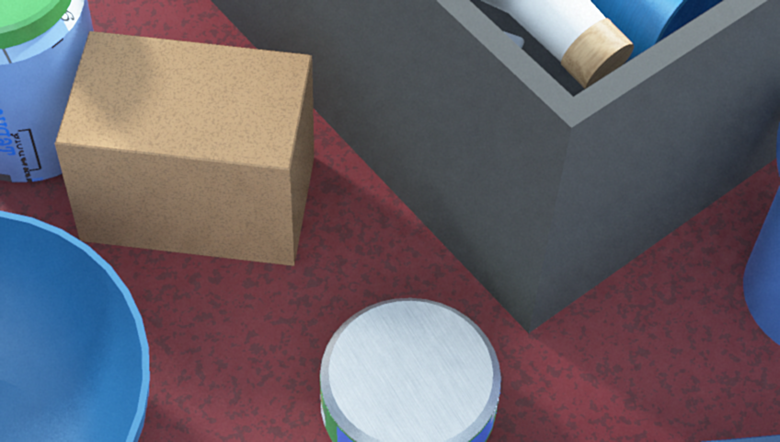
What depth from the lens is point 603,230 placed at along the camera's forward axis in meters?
0.726

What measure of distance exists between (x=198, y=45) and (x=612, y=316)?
24.9 cm

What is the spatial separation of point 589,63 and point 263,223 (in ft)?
0.592

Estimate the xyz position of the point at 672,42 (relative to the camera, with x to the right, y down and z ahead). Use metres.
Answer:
(0.121, -0.076, 0.644)

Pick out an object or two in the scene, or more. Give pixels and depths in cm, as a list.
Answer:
- can (409, 376): 70.3 cm

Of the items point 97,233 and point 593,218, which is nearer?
point 593,218

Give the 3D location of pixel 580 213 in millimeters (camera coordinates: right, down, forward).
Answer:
(88, -4, 690)

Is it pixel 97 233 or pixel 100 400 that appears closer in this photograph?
pixel 100 400

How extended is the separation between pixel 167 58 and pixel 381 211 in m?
0.141

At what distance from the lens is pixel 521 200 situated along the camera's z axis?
2.255 feet

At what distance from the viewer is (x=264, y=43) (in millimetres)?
843

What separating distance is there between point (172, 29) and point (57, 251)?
0.199 metres

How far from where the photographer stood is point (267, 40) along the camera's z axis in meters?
0.837

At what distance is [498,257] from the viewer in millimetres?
739

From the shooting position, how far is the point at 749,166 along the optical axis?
2.633 ft

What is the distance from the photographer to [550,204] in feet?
2.187

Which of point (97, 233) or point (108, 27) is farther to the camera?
point (108, 27)

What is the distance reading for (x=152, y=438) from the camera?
2.361ft
